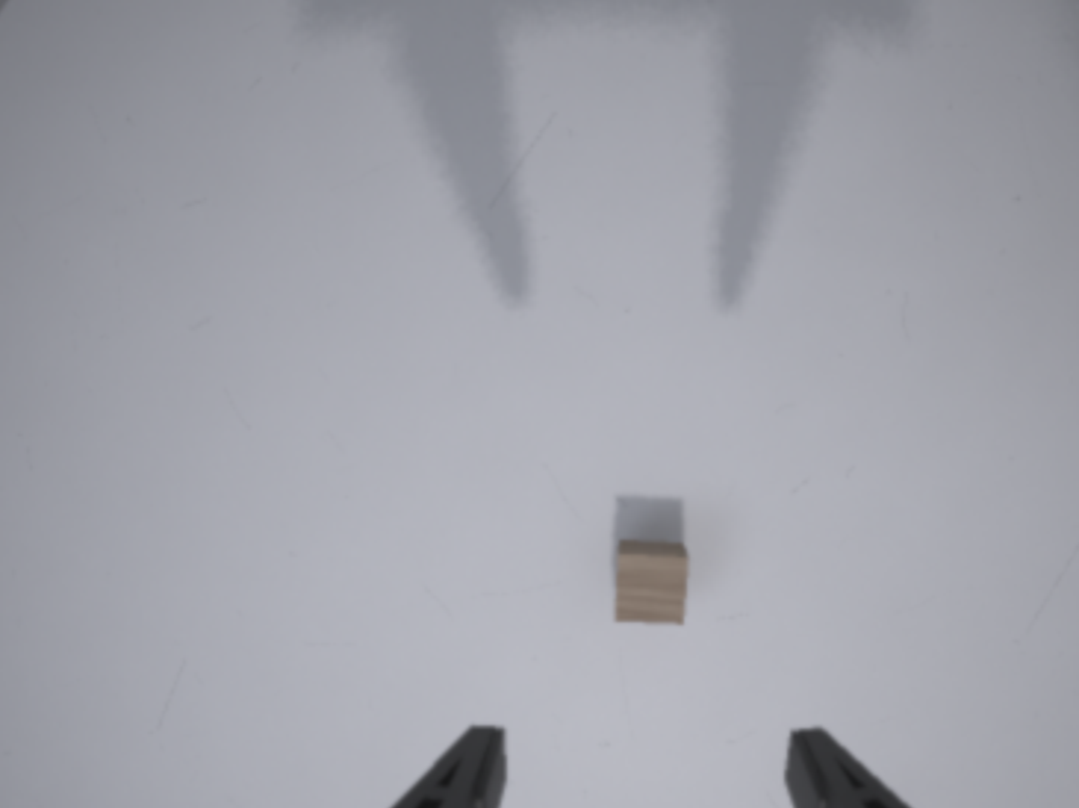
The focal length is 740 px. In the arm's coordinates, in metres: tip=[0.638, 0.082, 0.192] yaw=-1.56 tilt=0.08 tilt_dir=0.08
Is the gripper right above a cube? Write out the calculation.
Cube: pixel (650, 582)
Where the gripper would land: (638, 597)
Gap right in the image ≈ 0.003 m
Gap up in the image ≈ 0.005 m
Image right, in the arm's axes = (cos(yaw), sin(yaw)) = (cos(-1.56), sin(-1.56)) = (0.011, -1.000)
Image up, in the arm's axes = (-sin(yaw), cos(yaw)) = (1.000, 0.011)
Move = gap right * image right + gap up * image up = 0.003 * (0.011, -1.000) + 0.005 * (1.000, 0.011) = (0.005, -0.003) m
New position = tip + move = (0.638, 0.082) + (0.005, -0.003) = (0.643, 0.079) m
Length of the move = sqrt(0.005^2 + (-0.003)^2) = 0.006 m
Lined up (within 0.02 m)? 0.006 < 0.02, so yes
